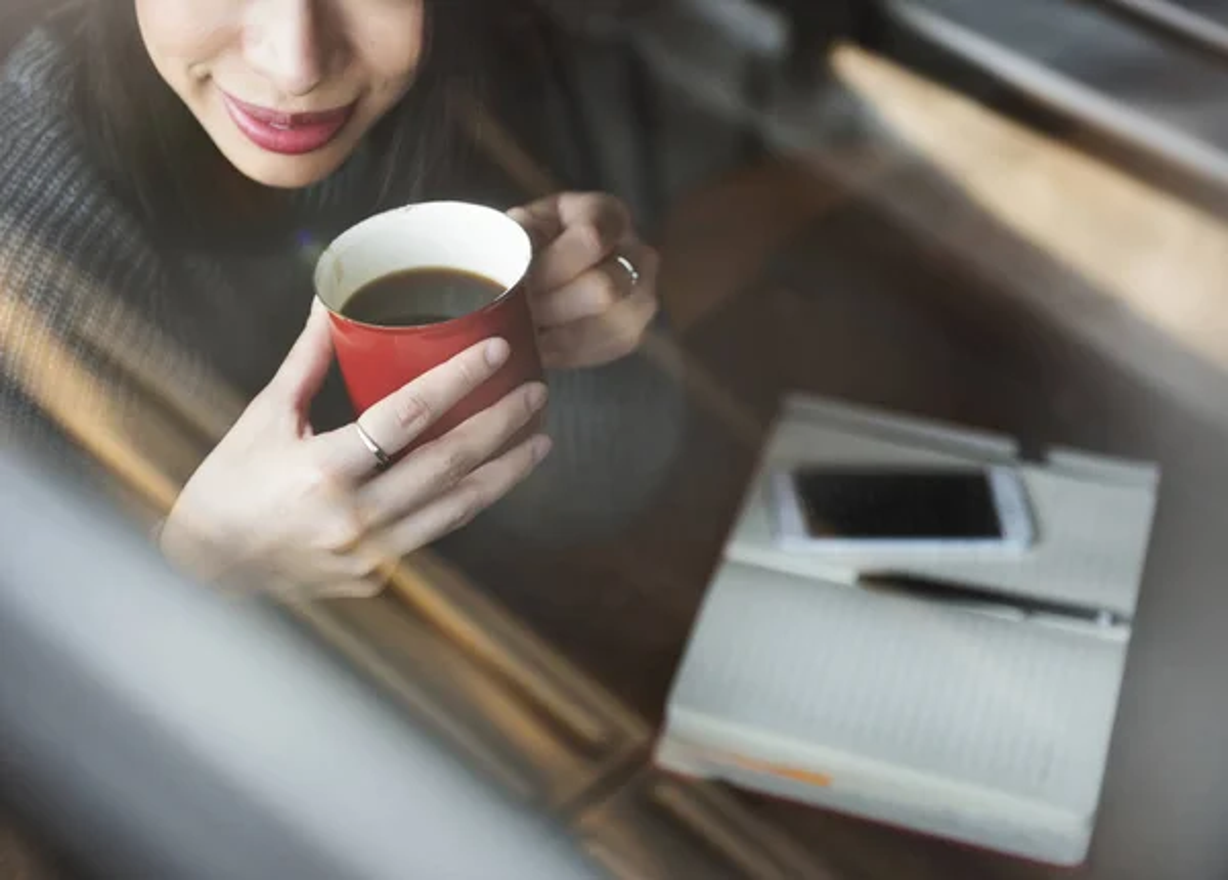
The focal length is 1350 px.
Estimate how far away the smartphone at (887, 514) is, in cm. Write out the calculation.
Opposite edges: (772, 506), (1031, 509)
Actual size parallel to the image plane ≈ 13.4 cm
Apparent size = √((1031 - 772)² + (509 - 506)²) = 259 px
Depth = focal length · actual size / apparent size = 1350 · 13.4 / 259 = 69.8 cm
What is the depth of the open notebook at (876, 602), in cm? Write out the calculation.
Opposite edges: (706, 590), (1124, 674)
Actual size parallel to the image plane ≈ 20.2 cm
Apparent size = √((1124 - 706)² + (674 - 590)²) = 426 px
Depth = focal length · actual size / apparent size = 1350 · 20.2 / 426 = 64.0 cm
